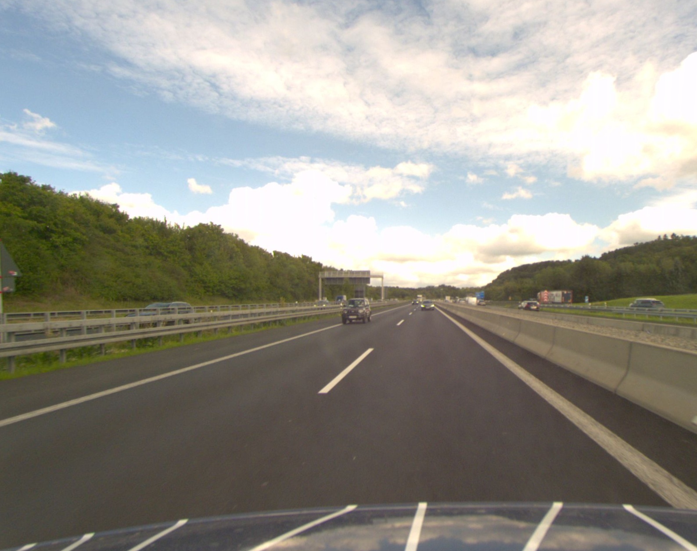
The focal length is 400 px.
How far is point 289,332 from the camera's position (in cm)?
2224

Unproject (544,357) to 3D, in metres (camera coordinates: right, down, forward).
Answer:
(4.79, 1.98, 8.87)

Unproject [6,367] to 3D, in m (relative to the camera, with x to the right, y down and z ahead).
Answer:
(-9.09, 2.61, 12.80)

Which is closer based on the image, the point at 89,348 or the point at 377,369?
the point at 377,369

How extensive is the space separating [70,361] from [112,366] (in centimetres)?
177

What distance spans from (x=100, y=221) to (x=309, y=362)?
50.7 meters

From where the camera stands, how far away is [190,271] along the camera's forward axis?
60930 millimetres

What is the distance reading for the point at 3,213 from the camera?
1523 inches

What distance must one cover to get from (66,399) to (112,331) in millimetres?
9349

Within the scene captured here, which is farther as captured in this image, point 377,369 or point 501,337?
point 501,337

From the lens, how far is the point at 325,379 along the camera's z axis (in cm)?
855

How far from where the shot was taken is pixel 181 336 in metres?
17.7

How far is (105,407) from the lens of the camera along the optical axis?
24.3 feet

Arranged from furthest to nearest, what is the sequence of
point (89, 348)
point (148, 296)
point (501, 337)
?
point (148, 296) > point (501, 337) > point (89, 348)

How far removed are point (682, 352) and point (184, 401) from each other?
876 centimetres

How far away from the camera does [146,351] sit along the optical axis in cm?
1475

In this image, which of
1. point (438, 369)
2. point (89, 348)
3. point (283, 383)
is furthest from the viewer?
point (89, 348)

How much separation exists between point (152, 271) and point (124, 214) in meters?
10.8

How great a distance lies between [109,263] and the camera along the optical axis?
4673 cm

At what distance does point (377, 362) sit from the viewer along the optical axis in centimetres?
1044

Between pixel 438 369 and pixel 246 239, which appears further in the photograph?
pixel 246 239

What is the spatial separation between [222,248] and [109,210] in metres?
15.7

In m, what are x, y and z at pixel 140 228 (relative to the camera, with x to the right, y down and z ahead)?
(-25.21, -5.69, 56.95)
